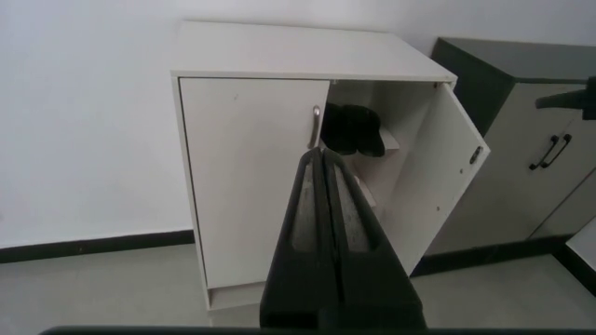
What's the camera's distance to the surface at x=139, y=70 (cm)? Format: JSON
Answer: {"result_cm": 67.4}
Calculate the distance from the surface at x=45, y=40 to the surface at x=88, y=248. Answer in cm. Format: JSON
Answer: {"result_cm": 65.8}
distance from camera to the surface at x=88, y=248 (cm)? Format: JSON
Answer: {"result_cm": 97.8}
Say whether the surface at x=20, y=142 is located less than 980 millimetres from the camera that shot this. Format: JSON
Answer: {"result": true}
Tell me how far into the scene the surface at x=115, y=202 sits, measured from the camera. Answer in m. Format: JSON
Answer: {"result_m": 0.891}
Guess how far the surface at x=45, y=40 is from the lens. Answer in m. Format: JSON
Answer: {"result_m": 0.602}
